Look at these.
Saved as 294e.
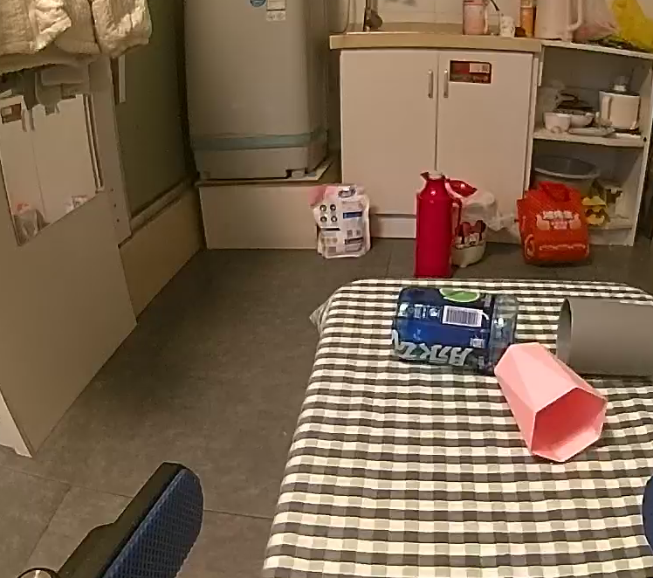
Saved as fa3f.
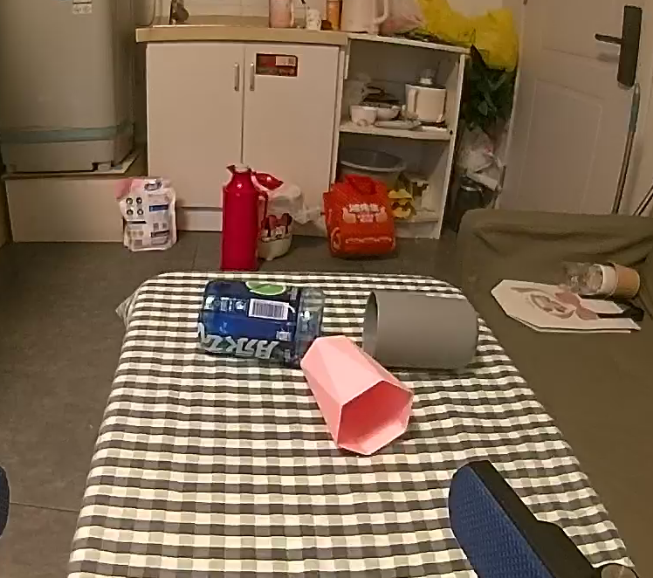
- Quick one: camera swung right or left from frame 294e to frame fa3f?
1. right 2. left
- 1. right
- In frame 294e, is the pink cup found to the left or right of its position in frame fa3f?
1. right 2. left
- 1. right
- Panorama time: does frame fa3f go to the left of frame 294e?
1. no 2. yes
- 1. no
